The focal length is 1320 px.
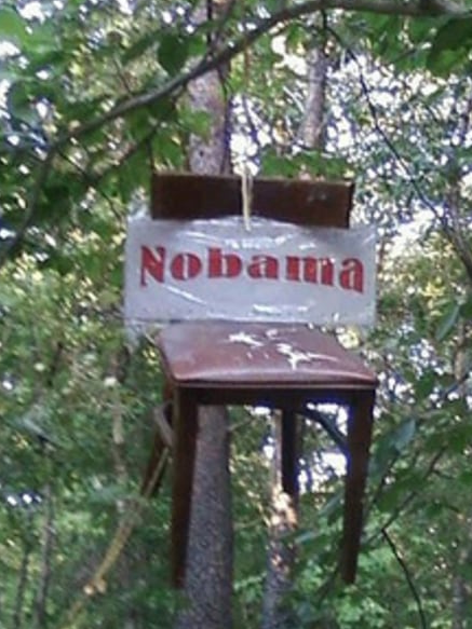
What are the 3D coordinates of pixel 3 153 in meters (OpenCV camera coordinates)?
(-0.43, -0.30, 2.43)

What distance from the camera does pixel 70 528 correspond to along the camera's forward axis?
6454 millimetres

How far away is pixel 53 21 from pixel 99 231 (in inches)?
18.2

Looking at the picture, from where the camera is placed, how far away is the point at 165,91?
239cm

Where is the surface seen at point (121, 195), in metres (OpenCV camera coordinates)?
(-0.23, -0.24, 2.67)

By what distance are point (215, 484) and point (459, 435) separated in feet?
11.9

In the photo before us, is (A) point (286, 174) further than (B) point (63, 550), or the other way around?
(B) point (63, 550)

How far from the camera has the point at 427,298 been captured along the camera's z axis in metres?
6.93

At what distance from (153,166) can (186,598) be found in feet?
12.0

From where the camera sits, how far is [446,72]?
262 centimetres

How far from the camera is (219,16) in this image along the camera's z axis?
232 cm

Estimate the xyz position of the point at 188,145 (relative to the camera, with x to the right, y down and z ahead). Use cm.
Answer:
(-11, -38, 296)

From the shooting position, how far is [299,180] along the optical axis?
2.02m

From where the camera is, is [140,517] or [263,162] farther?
[140,517]

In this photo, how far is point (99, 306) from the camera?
17.7 ft

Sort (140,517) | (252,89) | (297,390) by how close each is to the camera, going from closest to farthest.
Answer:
(297,390) → (252,89) → (140,517)

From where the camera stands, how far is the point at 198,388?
1805mm

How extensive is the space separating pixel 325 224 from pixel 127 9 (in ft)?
3.73

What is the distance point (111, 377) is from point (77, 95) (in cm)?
348

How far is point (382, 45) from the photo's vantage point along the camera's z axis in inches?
107

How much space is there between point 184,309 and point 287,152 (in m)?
1.25

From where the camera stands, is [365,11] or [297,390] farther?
[365,11]

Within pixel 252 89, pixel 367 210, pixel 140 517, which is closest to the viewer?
pixel 252 89
